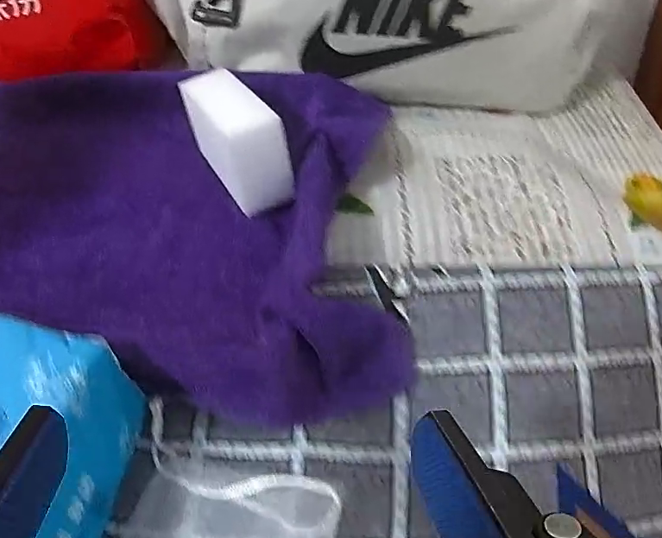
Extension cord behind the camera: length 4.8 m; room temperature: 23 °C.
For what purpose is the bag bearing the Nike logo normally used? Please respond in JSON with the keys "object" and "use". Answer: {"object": "bag", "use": "carrying belongings"}
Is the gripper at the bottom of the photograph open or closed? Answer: Open
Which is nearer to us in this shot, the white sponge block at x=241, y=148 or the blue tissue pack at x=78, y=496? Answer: the blue tissue pack
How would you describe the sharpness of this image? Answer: Slightly soft and blurry
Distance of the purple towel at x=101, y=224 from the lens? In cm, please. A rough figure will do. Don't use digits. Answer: twenty-eight centimetres
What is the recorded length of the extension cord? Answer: The recorded length of the extension cord is 4.8 m.
